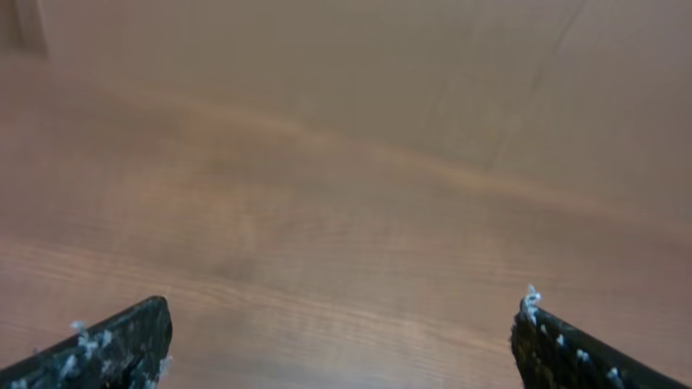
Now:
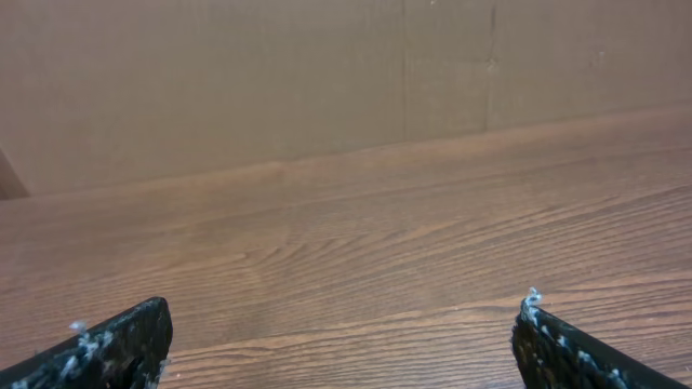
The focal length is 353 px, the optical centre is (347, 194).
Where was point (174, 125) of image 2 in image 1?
[214, 50]
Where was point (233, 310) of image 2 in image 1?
[223, 254]
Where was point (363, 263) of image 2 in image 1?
[345, 254]
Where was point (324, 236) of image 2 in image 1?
[319, 216]
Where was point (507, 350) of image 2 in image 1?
[434, 372]
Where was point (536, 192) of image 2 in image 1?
[506, 248]
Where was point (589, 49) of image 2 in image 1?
[605, 139]
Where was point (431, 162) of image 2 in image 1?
[431, 182]
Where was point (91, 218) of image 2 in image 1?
[106, 108]
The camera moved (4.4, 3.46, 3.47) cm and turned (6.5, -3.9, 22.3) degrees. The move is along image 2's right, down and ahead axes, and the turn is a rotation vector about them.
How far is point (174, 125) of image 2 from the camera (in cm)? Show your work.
Same point in image 1: (214, 50)
Lens distortion: small
With the camera's turn undone = (214, 50) rotated by (-6.5, 3.9, -22.3) degrees = (209, 149)
Shift in x = 209 − 174 = 35 px
Pixels from centre = 209 − 347 = -138 px
Depth = (focal length × move right − pixels from centre × move ahead) ÷ shift = (353 × 4.4 − (-138) × 3.47) ÷ 35 = (1553.2 − (-478.86)) ÷ 35 = 2032.06 ÷ 35 = 58.1 cm
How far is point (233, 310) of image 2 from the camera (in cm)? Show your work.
Same point in image 1: (223, 254)
Lens distortion: small
With the camera's turn undone = (223, 254) rotated by (-6.5, 3.9, -22.3) degrees = (285, 333)
Shift in x = 285 − 233 = 52 px
Pixels from centre = 285 − 347 = -62 px
Depth = (focal length × move right − pixels from centre × move ahead) ÷ shift = (353 × 4.4 − (-62) × 3.47) ÷ 52 = (1553.2 − (-215.14)) ÷ 52 = 1768.34 ÷ 52 = 34.0 cm
